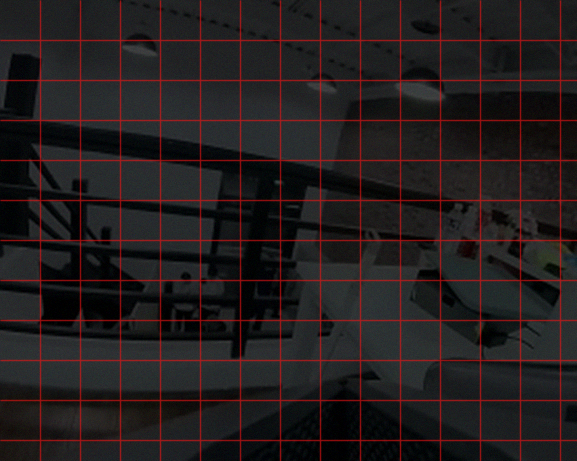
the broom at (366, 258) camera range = 1.7 ft
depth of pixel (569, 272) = 1.0 ft
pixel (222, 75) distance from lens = 18.3 ft
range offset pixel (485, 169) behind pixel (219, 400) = 6.9 ft
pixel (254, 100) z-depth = 19.4 ft
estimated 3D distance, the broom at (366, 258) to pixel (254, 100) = 19.8 ft
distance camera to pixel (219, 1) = 12.1 ft
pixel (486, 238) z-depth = 3.9 ft
